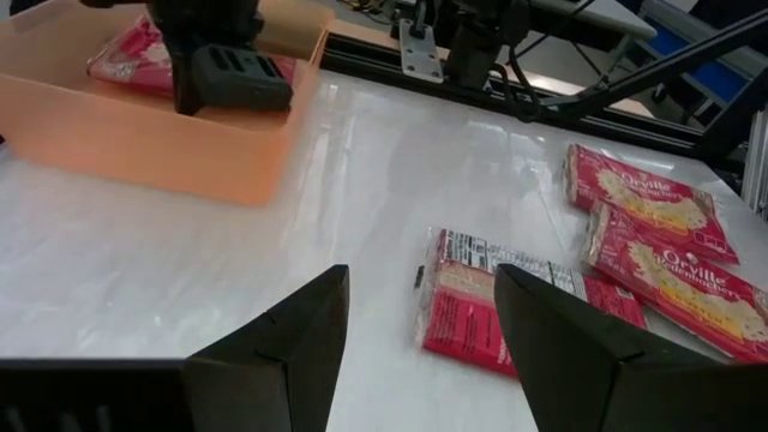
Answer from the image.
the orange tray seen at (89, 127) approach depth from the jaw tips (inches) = 5.3
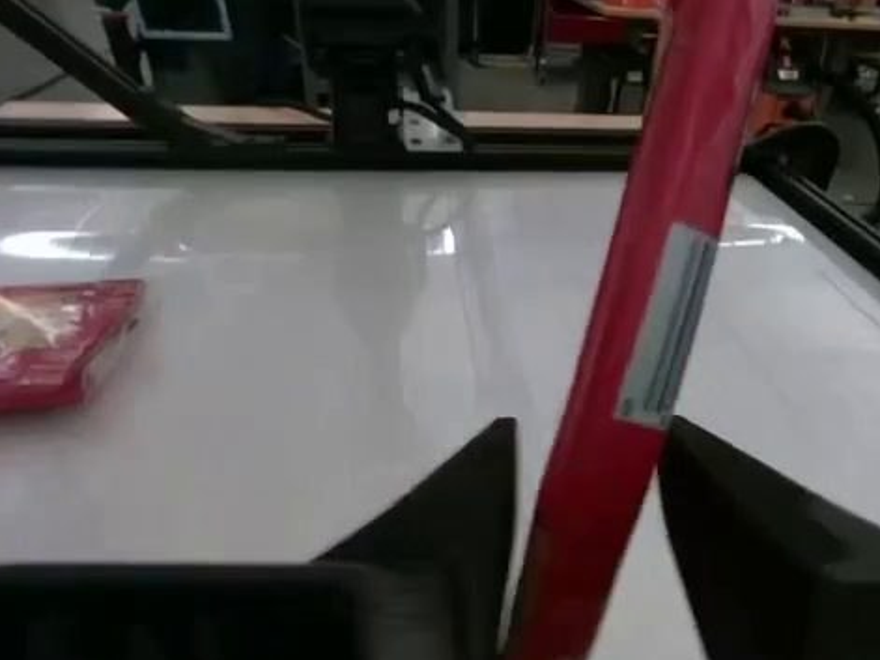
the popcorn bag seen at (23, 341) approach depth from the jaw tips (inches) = 6.4
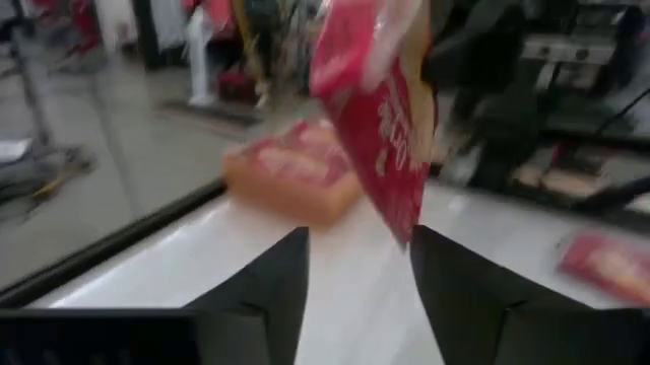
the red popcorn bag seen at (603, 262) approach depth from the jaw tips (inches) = 9.2
